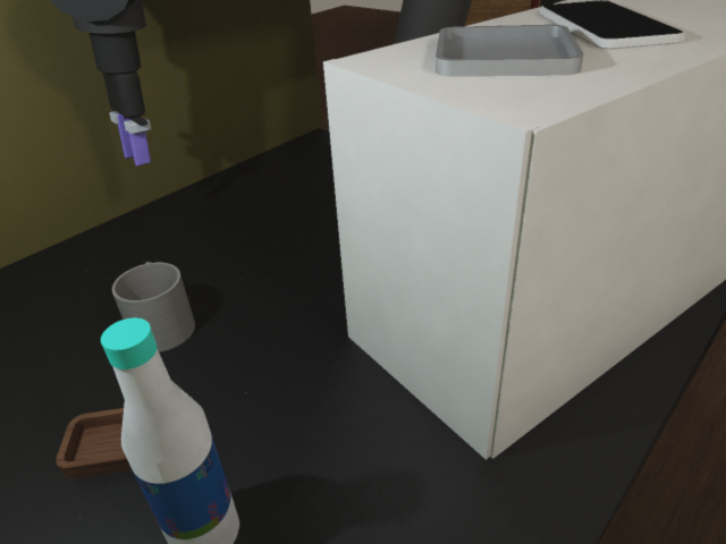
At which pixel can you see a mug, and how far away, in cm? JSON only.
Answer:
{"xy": [158, 309], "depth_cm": 64.7}

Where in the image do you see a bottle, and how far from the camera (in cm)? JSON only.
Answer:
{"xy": [169, 442], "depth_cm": 38.5}

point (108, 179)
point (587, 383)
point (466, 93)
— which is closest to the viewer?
point (466, 93)

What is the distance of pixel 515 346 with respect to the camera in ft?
1.500

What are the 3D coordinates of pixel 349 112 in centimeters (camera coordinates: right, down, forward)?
(-1.1, -14.0, 49.2)

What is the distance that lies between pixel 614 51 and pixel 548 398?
32.0 centimetres

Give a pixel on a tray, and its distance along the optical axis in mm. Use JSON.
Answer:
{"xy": [507, 47], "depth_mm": 491}

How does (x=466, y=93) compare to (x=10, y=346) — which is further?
(x=10, y=346)

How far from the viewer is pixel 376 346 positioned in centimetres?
63.2

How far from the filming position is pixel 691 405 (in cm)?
150.5

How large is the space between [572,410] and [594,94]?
32.7 centimetres

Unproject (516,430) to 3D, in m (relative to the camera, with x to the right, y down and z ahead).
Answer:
(0.147, 0.151, 0.538)

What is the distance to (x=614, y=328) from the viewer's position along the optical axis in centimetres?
57.2

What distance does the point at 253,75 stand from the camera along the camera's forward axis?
42.04 inches

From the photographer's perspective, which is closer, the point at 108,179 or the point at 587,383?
the point at 587,383

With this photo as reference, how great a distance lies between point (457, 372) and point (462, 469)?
95mm

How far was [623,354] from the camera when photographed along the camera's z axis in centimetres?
62.5

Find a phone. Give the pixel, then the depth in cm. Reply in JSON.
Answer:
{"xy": [611, 25], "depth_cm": 51.2}

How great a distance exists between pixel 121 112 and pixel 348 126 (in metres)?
0.384

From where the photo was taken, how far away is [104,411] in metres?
0.583

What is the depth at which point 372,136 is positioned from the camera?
0.478 m
